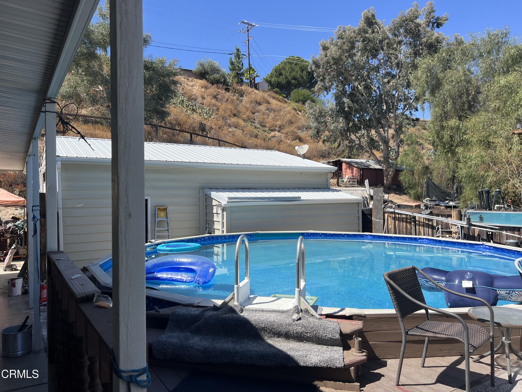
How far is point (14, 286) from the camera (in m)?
6.363
